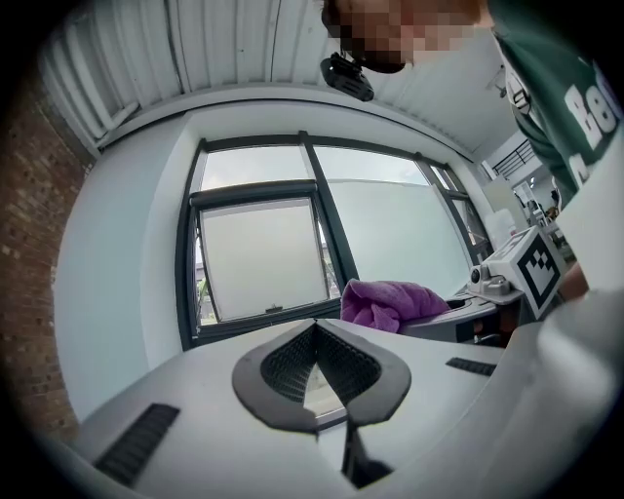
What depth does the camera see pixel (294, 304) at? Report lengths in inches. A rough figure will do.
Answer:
I'd estimate 38 inches.
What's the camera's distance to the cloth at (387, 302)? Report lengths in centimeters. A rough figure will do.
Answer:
Around 13 centimeters.
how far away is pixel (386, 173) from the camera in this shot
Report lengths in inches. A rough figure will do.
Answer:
Depth: 54 inches.
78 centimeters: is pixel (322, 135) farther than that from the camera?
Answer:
yes
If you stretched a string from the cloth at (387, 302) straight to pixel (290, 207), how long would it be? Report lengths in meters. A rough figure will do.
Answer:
Approximately 1.00 meters.
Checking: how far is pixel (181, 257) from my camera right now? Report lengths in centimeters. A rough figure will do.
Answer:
63 centimeters from the camera.
